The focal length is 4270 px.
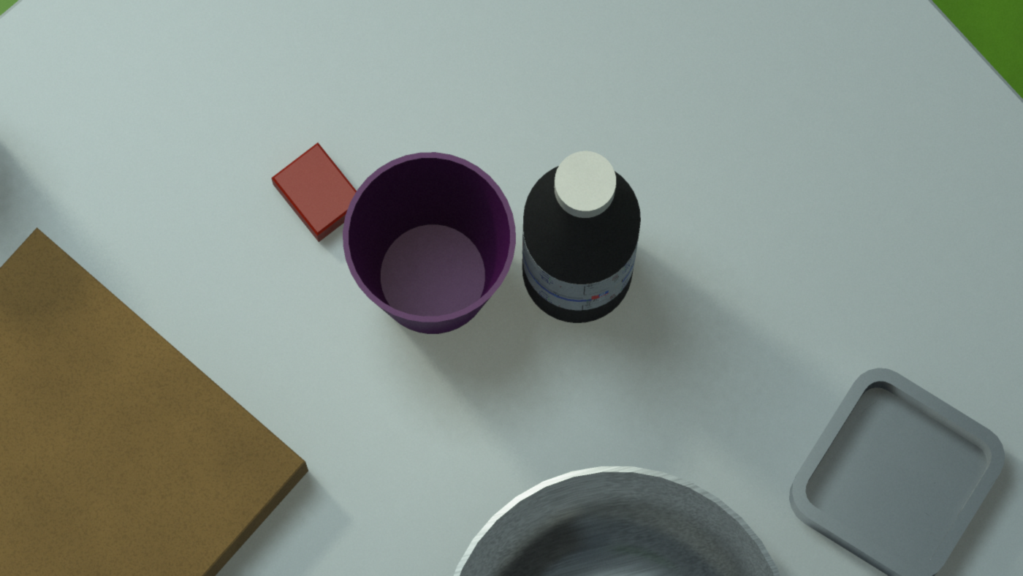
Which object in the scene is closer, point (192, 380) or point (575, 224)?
point (575, 224)

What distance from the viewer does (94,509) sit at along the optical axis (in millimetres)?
2254

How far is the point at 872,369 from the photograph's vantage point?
2.280 m

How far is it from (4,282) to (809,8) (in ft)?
1.520

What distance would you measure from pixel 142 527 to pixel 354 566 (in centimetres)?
11.8

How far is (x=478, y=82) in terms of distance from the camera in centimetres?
233.4

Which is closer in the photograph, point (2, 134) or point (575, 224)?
point (575, 224)

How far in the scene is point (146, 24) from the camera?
2.340 meters

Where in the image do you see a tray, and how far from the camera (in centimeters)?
[896, 475], 229.2 centimeters

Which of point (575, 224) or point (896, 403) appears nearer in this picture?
point (575, 224)

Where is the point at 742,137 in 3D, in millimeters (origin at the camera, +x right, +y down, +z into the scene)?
(126, -82, 2329)

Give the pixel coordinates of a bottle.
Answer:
(579, 239)

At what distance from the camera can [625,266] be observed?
86.71 inches

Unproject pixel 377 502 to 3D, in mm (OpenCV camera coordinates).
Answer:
(-72, 115, 2292)

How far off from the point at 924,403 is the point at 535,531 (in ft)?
0.717

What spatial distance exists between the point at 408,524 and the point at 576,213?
0.270m

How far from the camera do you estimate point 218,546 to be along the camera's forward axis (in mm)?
2250

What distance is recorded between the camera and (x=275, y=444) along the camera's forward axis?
88.99 inches

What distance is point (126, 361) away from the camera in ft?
7.442
